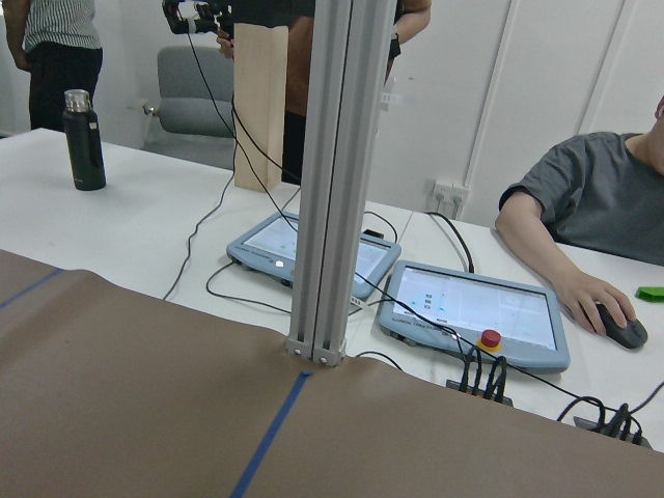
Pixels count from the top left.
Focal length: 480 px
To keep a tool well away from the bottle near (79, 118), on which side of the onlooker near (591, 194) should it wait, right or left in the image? right
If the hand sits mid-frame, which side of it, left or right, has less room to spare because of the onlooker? right
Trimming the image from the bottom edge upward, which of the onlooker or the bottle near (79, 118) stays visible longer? the bottle
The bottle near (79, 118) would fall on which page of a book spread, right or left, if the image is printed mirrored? right
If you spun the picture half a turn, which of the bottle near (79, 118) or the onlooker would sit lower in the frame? the bottle
